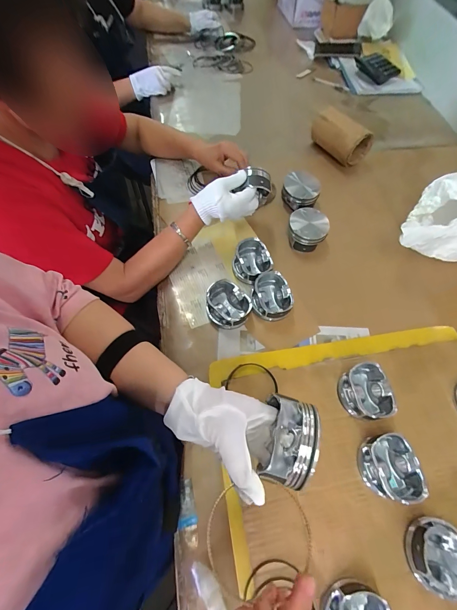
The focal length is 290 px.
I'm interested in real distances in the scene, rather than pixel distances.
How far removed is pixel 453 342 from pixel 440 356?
4.4 centimetres

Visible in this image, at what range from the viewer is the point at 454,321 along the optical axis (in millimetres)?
716

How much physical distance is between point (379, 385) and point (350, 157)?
569mm

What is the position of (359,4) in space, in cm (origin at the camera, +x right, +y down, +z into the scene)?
(45.4, -103.5, 98.6)

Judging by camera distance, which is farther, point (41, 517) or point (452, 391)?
point (452, 391)

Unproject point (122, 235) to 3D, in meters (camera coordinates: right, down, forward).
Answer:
(-0.242, -0.160, 0.655)

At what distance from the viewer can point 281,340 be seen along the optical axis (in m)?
0.553

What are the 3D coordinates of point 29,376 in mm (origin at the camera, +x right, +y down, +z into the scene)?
(-137, 50, 198)

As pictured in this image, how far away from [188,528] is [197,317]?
12.96 inches

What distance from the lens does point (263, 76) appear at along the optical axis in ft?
3.228

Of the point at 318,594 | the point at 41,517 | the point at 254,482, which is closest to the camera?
the point at 41,517

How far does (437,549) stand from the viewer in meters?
0.394

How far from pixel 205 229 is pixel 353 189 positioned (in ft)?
1.304

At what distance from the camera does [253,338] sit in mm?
541

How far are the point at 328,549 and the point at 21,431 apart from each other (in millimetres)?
433

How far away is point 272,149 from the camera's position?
859mm

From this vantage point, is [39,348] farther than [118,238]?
No

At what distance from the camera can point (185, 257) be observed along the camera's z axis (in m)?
0.612

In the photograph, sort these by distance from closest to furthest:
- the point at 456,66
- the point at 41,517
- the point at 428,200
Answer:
the point at 41,517
the point at 428,200
the point at 456,66

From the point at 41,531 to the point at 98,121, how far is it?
2.216 feet

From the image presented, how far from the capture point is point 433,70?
3.071 feet

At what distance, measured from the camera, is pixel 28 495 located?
0.173 m

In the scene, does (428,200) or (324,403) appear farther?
(428,200)
